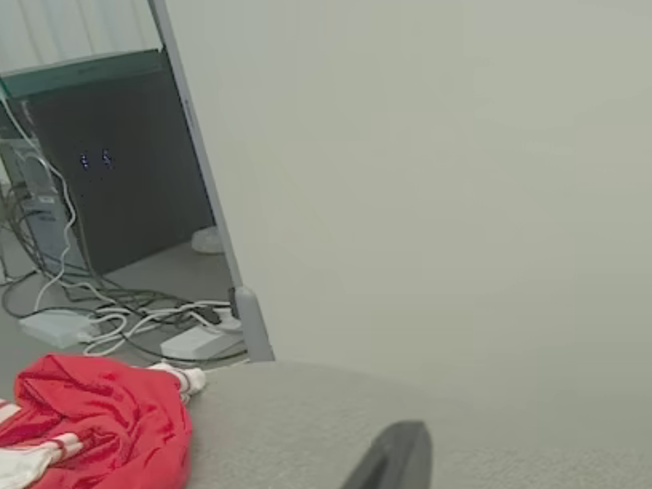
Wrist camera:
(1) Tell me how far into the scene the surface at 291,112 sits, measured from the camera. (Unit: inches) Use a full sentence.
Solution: The surface at 291,112 is at a depth of 42.0 in.
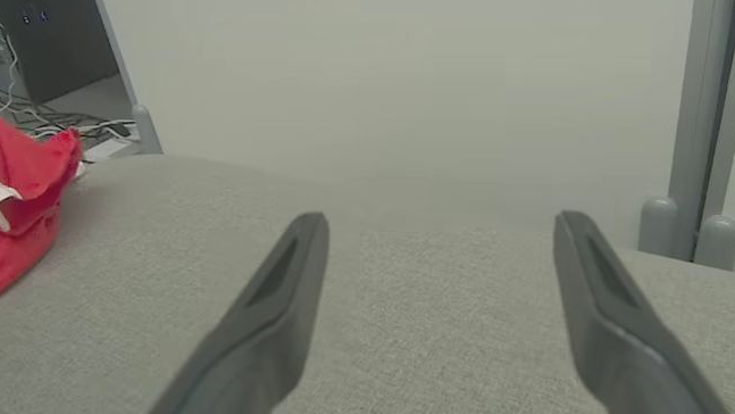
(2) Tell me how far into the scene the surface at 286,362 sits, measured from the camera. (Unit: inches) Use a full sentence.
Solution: The surface at 286,362 is at a depth of 3.3 in.
